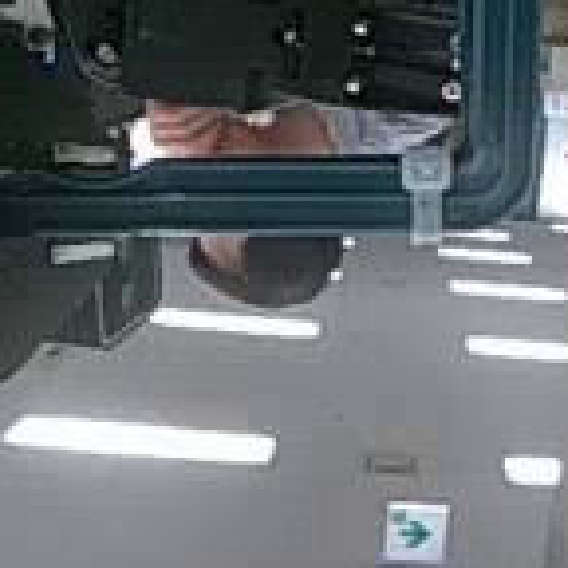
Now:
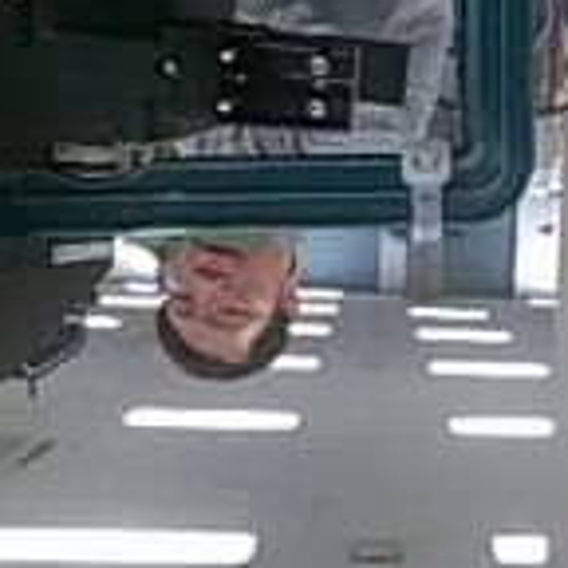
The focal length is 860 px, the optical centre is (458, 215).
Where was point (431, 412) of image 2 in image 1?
[450, 330]
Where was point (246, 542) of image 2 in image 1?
[265, 444]
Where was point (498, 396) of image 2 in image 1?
[518, 318]
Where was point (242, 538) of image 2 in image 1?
[261, 441]
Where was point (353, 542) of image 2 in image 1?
[369, 452]
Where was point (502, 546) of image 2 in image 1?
[516, 466]
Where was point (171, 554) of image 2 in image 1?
[192, 452]
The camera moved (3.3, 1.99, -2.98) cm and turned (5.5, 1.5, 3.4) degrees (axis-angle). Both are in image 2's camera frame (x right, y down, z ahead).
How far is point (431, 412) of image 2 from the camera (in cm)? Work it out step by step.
In image 1: (450, 330)
Lens distortion: small
Without the rotation = (450, 330) rotated by (-5.5, -1.5, -3.4) degrees = (437, 416)
Disparity in x = 437 - 431 = 6 px, too small to triangulate
Estimated depth ≈ 455.3 cm
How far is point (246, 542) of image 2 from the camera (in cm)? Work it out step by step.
In image 1: (265, 444)
Lens distortion: small
Without the rotation = (265, 444) rotated by (-5.5, -1.5, -3.4) degrees = (252, 549)
Disparity in y = 549 - 542 = 7 px, too small to triangulate
Estimated depth ≈ 386.7 cm
